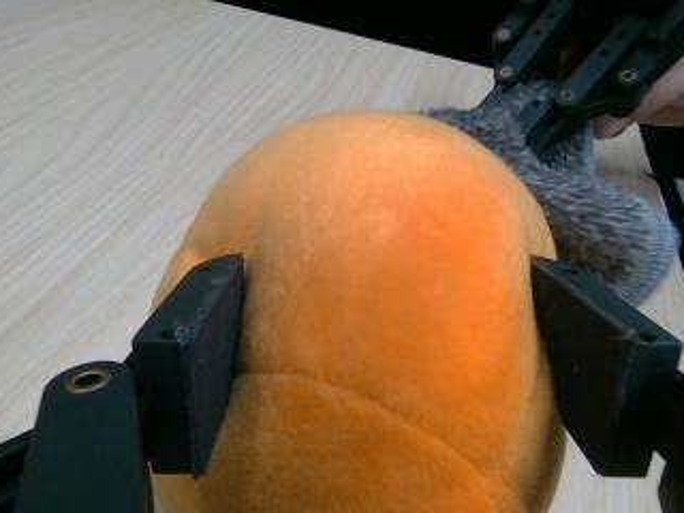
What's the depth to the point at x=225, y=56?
38.4 cm

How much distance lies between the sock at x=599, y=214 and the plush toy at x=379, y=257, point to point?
11.2 cm

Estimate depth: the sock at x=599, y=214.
15.7 cm

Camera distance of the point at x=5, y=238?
21.8 cm

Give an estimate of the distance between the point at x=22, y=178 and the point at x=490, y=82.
36.2 cm

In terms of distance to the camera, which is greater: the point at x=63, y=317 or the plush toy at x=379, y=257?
The point at x=63, y=317

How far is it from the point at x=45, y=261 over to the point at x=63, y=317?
3.6 cm

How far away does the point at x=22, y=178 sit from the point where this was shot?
25.0 cm

